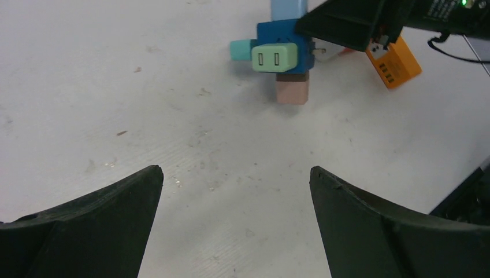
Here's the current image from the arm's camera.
Prompt: Which direction, right or left from the camera's perspective, does the blue cube socket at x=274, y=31 travel if someone pushes it directly toward the orange bar-shaped power strip?
Response: right

Prompt: To touch the blue cube socket, would the camera have to travel farther than the orange bar-shaped power strip is from it?
Response: no

Prompt: Shove the orange bar-shaped power strip away from the blue cube socket: does it go left or right in this picture?
Response: right

Prompt: Would the orange bar-shaped power strip lead if the orange bar-shaped power strip and the blue cube socket got reeled in toward the camera together?
Response: no

